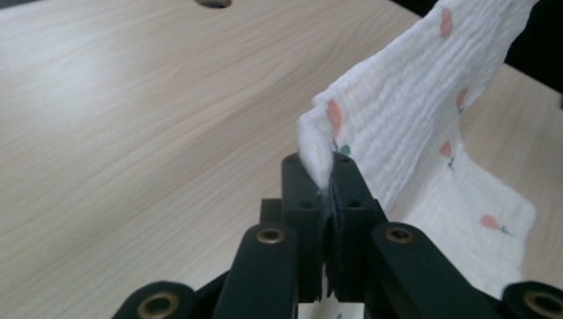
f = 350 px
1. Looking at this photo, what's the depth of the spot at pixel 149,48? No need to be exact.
It's about 35 cm away.
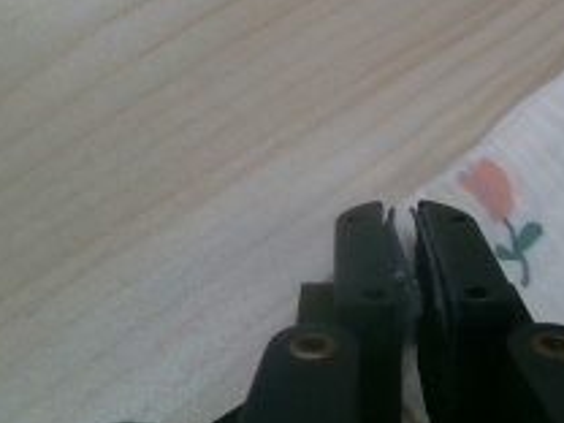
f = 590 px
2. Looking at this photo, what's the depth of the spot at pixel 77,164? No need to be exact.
It's about 12 cm away.
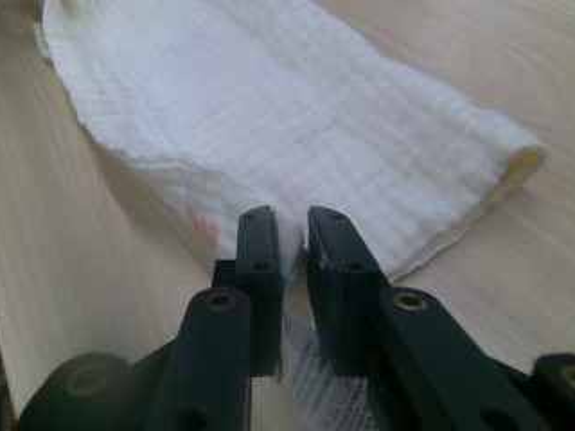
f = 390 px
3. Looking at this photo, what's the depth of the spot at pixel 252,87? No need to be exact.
It's about 20 cm away.
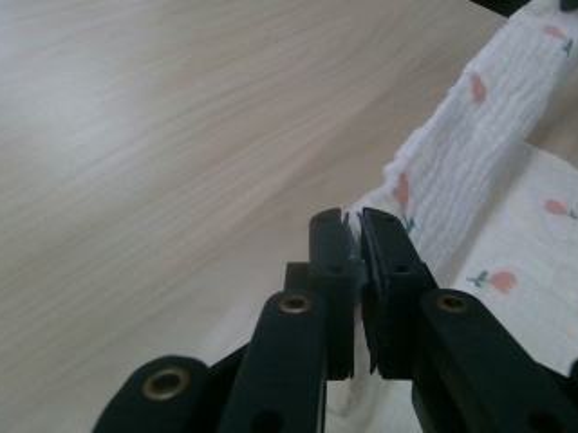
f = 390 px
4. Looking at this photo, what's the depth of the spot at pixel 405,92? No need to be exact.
It's about 34 cm away.
